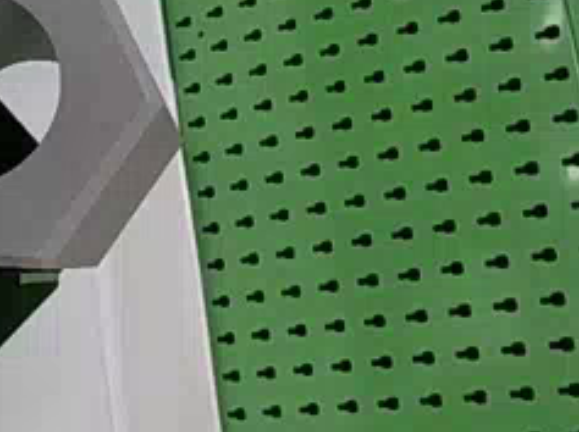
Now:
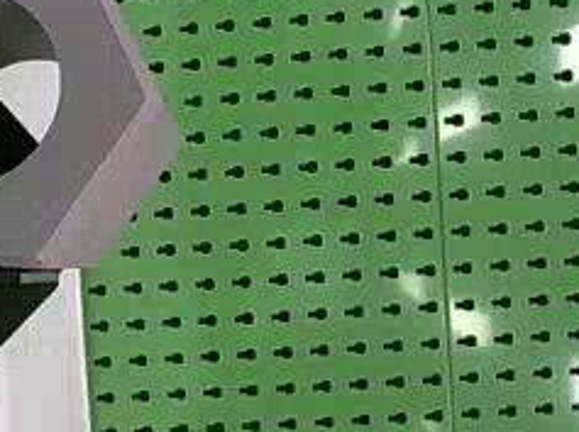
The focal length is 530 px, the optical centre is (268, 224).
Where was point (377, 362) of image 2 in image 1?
[552, 411]
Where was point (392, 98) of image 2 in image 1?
[529, 93]
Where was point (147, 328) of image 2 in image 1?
[278, 377]
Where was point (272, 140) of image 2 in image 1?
[392, 160]
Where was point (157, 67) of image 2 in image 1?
[265, 104]
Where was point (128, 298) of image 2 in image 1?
[255, 345]
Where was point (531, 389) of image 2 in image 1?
out of view
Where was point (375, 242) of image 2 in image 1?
[530, 265]
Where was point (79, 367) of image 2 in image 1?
[212, 419]
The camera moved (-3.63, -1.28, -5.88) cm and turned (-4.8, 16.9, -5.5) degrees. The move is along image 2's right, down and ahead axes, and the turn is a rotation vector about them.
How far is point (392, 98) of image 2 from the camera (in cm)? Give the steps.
Same point in image 1: (529, 93)
Lens distortion: small
Without the rotation = (529, 93) rotated by (4.8, -16.9, 5.5) degrees = (371, 76)
Disparity in y = 76 - 98 = -22 px
Pixels from centre = 76 - 224 = -148 px
Depth = (focal length * move down - pixels from centre * move ahead) / disparity = (530 * (-1.28) - (-148) * (-5.88)) / (-22) = (-678.4 - 870.24) / (-22) = -1548.64 / (-22) = 70.4 cm
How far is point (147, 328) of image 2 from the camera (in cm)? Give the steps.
Same point in image 1: (278, 377)
Lens distortion: small
Without the rotation = (278, 377) rotated by (4.8, -16.9, 5.5) degrees = (106, 328)
Disparity in x = 106 - 147 = -41 px
Pixels from centre = 106 - 268 = -162 px
Depth = (focal length * move right - pixels from centre * move ahead) / disparity = (530 * (-3.63) - (-162) * (-5.88)) / (-41) = (-1923.9 - 952.56) / (-41) = -2876.46 / (-41) = 70.2 cm
